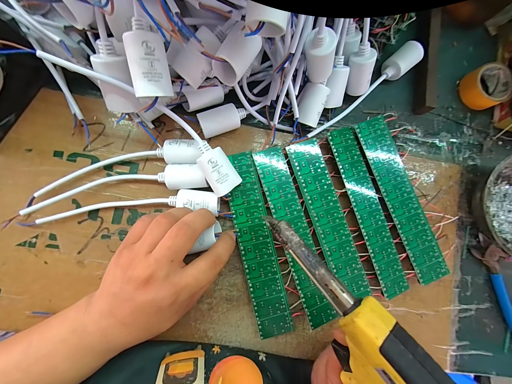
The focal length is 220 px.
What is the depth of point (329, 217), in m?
0.24
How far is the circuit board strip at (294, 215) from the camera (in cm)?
24.1
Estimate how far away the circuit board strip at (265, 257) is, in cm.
23.9
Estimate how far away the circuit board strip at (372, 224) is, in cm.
26.0
